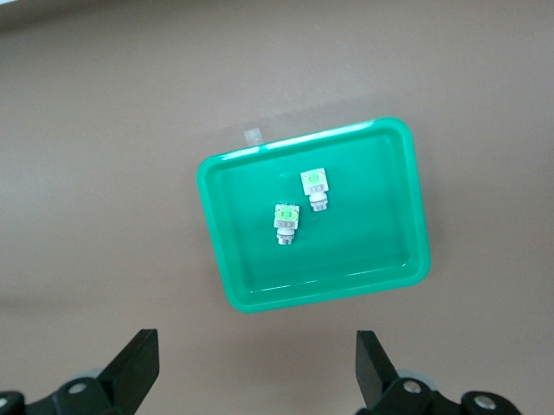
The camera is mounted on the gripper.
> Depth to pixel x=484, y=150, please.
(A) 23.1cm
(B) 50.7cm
(B)
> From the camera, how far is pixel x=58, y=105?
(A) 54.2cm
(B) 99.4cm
(A)
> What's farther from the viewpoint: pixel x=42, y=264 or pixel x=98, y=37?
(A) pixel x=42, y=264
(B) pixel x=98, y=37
(A)
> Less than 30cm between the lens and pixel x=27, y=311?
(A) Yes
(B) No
(B)
